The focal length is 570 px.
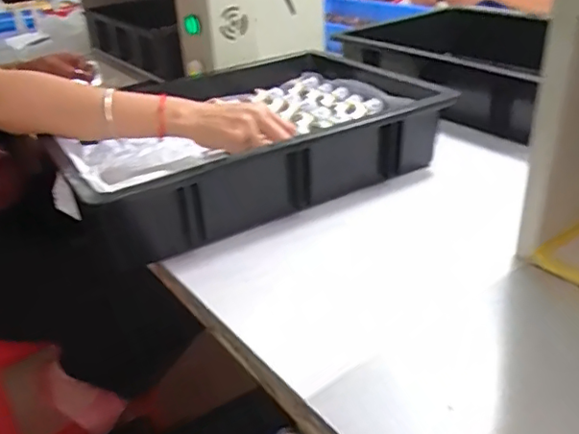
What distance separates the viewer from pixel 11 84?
649 mm

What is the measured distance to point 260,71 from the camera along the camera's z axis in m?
0.841

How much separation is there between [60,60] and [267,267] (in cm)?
71.4

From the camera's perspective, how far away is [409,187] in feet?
2.234

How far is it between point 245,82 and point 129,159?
0.223m

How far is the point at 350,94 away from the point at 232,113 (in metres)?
0.237

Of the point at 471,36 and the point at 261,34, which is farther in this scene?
the point at 471,36

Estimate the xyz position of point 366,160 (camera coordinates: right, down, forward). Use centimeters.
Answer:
(8.7, -6.4, 64.9)

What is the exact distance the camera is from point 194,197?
21.36 inches

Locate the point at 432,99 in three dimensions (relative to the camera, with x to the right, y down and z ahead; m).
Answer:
(0.161, -0.133, 0.647)

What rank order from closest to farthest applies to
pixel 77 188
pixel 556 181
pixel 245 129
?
pixel 556 181, pixel 77 188, pixel 245 129

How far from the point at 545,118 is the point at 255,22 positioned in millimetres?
538

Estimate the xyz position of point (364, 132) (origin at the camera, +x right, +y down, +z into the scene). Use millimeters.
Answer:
(81, -91, 619)

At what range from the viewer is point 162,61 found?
3.543 feet

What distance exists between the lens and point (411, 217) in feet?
2.202

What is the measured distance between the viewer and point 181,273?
547 mm

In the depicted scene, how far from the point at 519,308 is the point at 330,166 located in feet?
0.765

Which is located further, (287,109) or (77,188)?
(287,109)

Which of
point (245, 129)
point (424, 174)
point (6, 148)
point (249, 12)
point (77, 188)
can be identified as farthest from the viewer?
point (6, 148)

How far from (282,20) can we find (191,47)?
15.2cm

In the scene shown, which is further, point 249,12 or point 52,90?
point 249,12

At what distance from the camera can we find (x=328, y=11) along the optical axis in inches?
53.45

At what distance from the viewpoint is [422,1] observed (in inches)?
57.63
